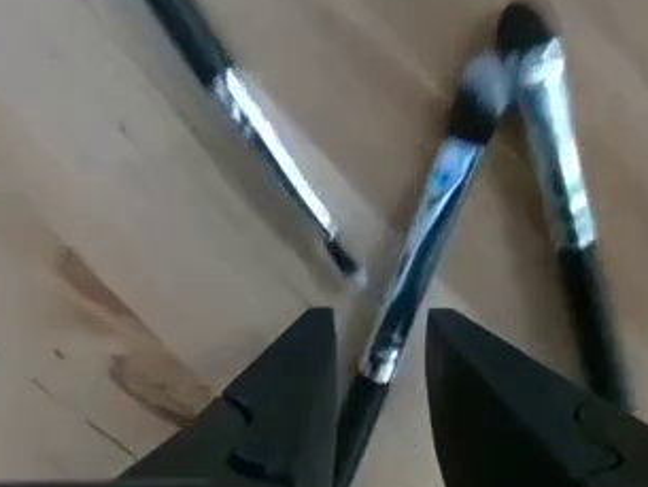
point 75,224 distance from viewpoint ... 12.0 centimetres
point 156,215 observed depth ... 11.8 centimetres
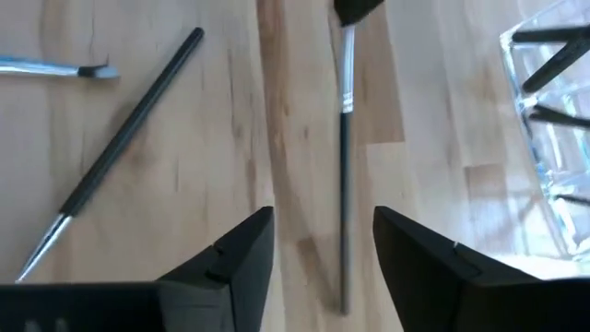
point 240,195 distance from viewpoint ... 14.8 centimetres
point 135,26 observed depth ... 14.4 centimetres
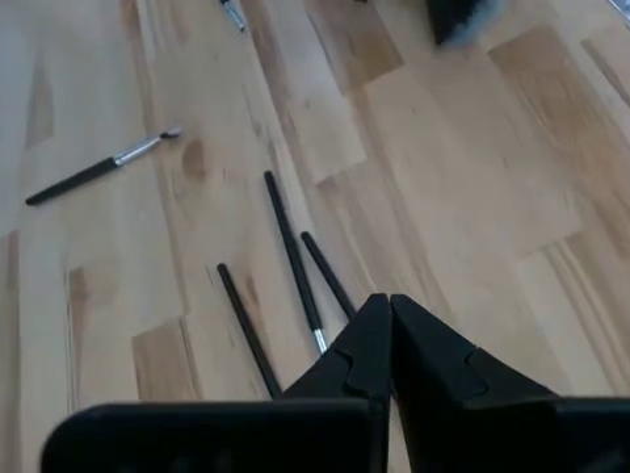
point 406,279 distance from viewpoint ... 21.8 centimetres
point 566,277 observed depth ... 18.9 centimetres
